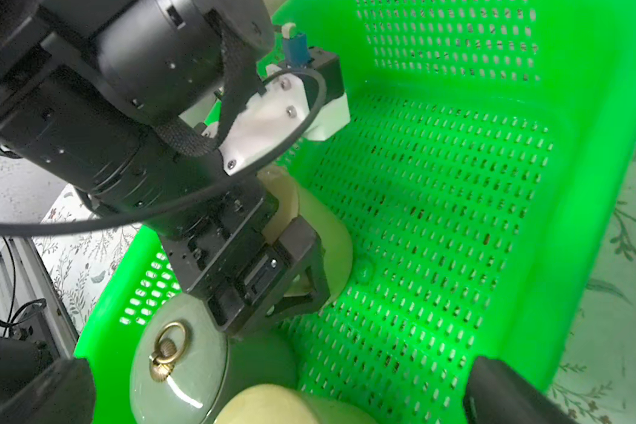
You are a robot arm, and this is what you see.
After exchanging the two side halves of this picture, would the right half contain the part of the bright green basket at 504,53?
no
Which way, left or right, is the correct direction to pan the camera to centre the bright green basket at 504,53?
right
If a plan requires the green canister at 193,366 to be left of the gripper in the camera view, is that requirement met?
yes
